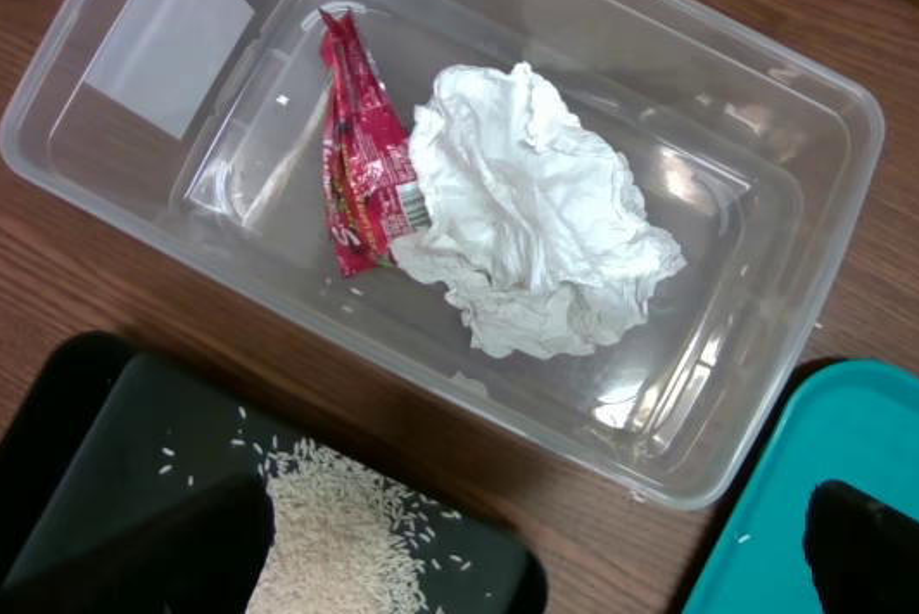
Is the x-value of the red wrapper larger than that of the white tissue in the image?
no

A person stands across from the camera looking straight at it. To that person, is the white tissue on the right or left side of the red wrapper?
left

